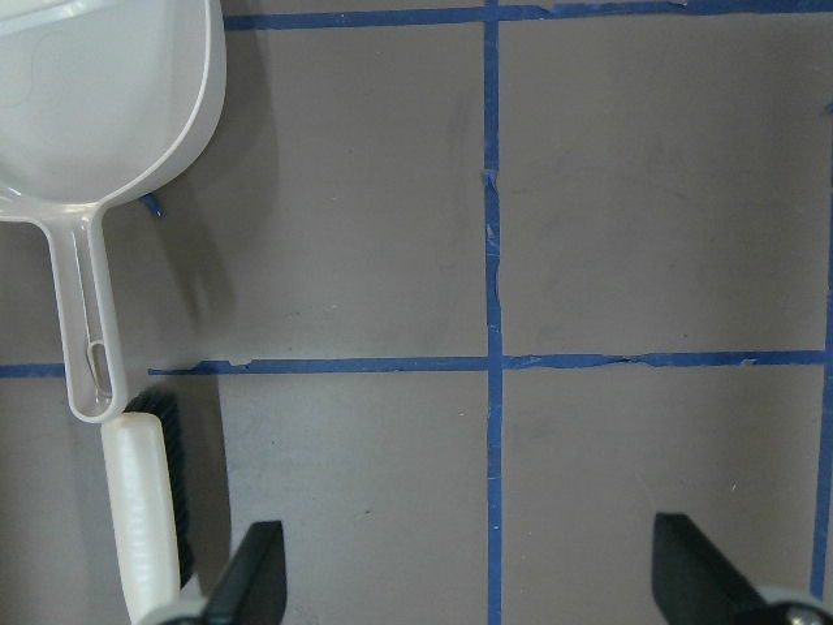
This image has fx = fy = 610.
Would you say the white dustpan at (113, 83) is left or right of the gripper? left
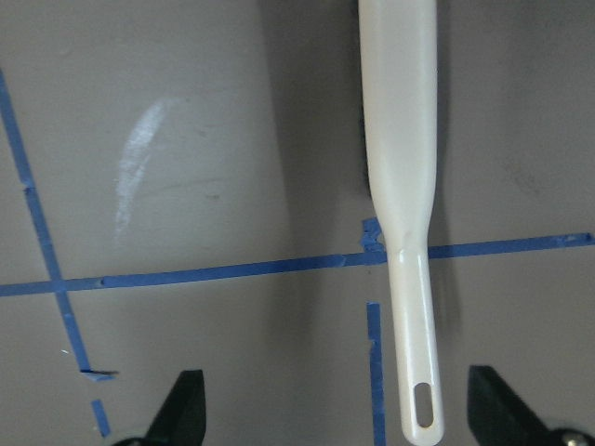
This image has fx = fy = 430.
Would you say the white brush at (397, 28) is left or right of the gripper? right
